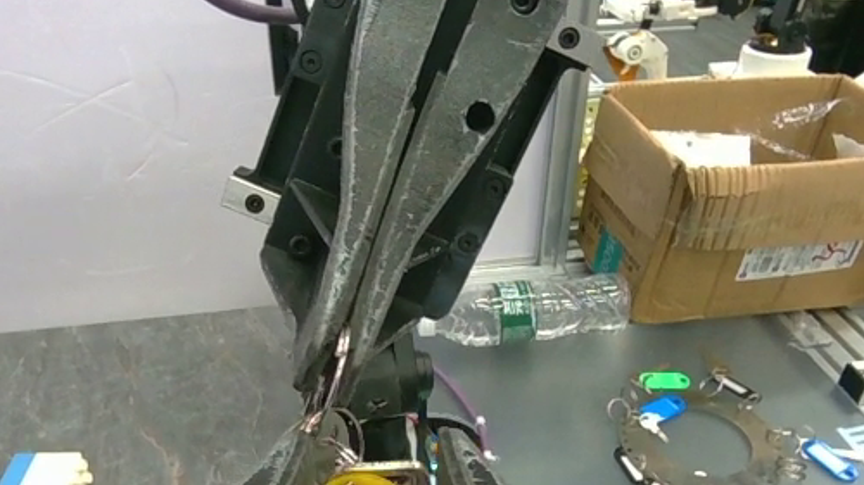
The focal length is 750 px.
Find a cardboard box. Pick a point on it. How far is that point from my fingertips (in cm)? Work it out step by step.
Where the fingertips would meet: at (371, 446), depth ≈ 14.9 cm
Cardboard box: at (769, 237), depth ≈ 70.8 cm
Forward = object depth − fingertip depth = 70.8 − 14.9 = 55.9 cm
Right of the fingertips ≈ 37.2 cm
Down from the fingertips ≈ -12.9 cm
Straight-line distance = √(forward² + right² + down²) = √(55.9² + 37.2² + (-12.9)²) = 68.4 cm
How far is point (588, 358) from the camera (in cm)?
75.7
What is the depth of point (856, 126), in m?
0.776
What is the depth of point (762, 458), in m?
0.638
